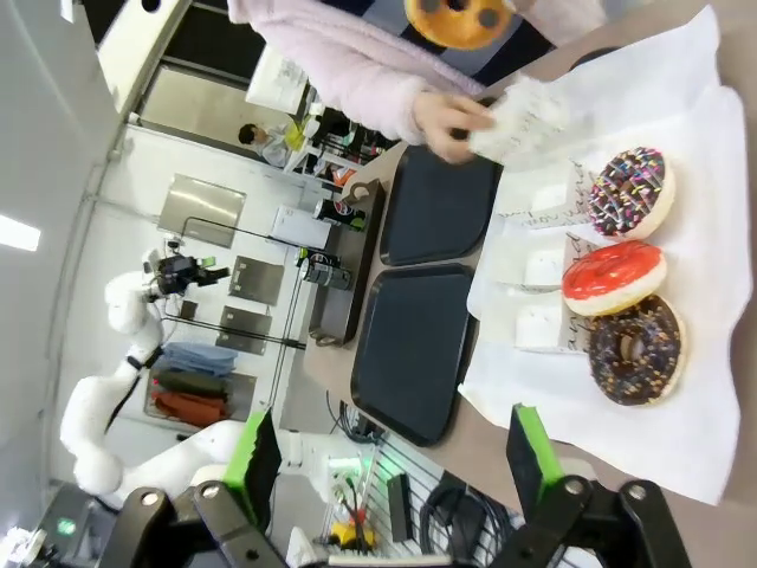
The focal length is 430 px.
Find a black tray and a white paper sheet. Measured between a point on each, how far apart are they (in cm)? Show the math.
Black tray: at (416, 328), depth ≈ 64.7 cm
White paper sheet: at (658, 95), depth ≈ 30.9 cm
Offset in the image plane ≈ 30.9 cm
Depth offset = 64.7 - 30.9 = 33.8 cm
Total distance = sqrt(offset in the image plane^2 + depth offset^2) = sqrt(30.9^2 + 33.8^2) = 45.8 cm
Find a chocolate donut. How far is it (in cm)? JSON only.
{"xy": [636, 346], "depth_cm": 29.2}
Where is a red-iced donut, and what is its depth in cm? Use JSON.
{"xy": [619, 275], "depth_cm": 27.2}
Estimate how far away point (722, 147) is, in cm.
24.6
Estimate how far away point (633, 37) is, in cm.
35.0
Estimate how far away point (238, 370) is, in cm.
395.8
